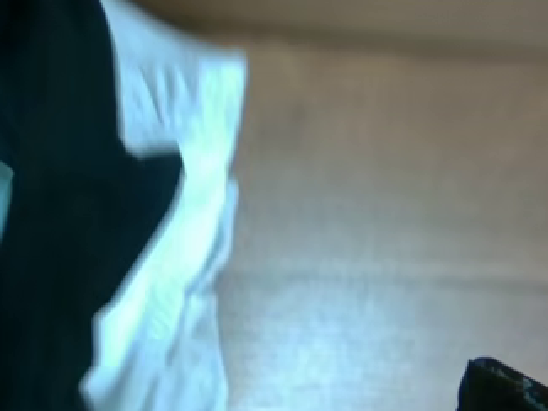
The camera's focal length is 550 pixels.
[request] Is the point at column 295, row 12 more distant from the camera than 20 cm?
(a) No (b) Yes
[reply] b
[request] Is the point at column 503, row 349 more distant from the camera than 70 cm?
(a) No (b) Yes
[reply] a
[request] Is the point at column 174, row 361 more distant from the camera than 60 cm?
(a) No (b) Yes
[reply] a
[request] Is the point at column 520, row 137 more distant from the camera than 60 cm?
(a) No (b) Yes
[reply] a
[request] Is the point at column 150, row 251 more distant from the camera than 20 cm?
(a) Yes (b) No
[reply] a
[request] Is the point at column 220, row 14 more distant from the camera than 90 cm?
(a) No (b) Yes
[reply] a
